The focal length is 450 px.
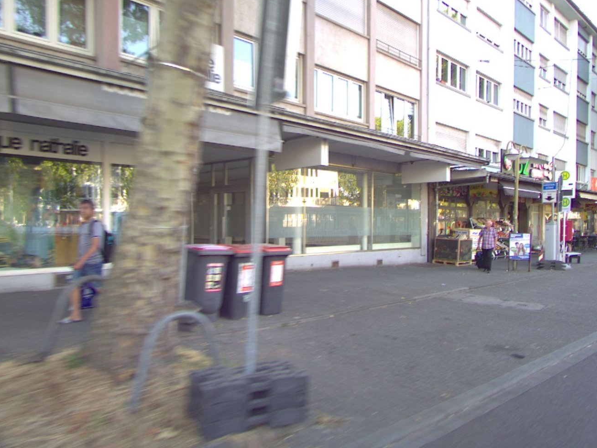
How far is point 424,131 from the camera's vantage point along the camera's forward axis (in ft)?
57.8

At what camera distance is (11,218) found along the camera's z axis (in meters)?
8.78

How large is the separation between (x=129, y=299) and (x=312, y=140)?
18.6 ft

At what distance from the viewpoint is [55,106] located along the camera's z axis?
20.4 feet

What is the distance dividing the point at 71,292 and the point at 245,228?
27.9ft

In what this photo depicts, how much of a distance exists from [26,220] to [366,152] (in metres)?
9.67

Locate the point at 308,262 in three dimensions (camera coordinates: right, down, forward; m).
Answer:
(0.27, 1.08, 13.18)

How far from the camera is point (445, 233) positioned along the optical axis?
62.3ft

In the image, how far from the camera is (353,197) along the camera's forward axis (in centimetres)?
2057

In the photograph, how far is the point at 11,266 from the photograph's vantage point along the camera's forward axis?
8.28 metres

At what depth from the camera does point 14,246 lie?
28.9 feet

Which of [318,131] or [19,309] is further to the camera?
[318,131]

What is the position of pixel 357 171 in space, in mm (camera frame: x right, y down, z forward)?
(2101, -1820, 16447)

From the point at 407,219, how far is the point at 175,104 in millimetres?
14190

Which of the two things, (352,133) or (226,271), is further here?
(352,133)

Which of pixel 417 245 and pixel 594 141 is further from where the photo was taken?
pixel 594 141

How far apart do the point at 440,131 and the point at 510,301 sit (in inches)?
440

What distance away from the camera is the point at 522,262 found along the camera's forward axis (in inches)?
714

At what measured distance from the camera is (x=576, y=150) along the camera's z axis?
3050cm

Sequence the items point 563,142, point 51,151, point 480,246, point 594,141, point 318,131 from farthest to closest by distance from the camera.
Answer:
point 594,141, point 563,142, point 480,246, point 318,131, point 51,151

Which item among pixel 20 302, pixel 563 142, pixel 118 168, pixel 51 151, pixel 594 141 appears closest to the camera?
pixel 20 302

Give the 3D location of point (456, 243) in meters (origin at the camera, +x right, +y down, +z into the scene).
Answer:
(5.86, 0.70, 17.19)

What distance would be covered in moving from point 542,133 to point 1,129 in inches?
1084
